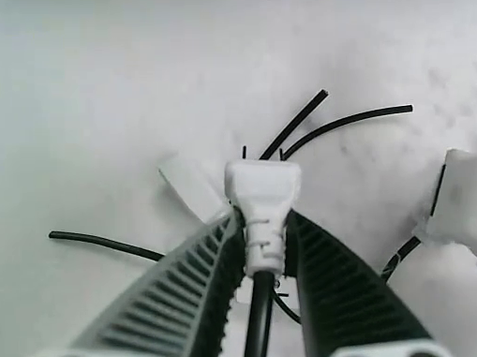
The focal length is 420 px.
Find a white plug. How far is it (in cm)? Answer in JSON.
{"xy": [262, 187], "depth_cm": 12.8}
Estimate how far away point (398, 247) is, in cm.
27.1
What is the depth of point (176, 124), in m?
0.31
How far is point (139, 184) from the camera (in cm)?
29.9
